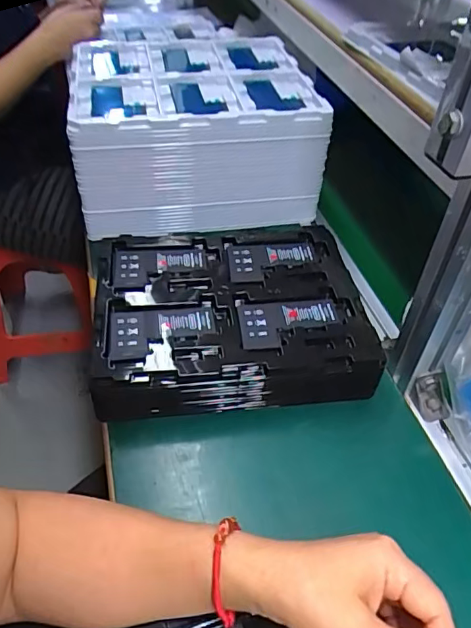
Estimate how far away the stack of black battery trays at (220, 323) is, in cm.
55.3
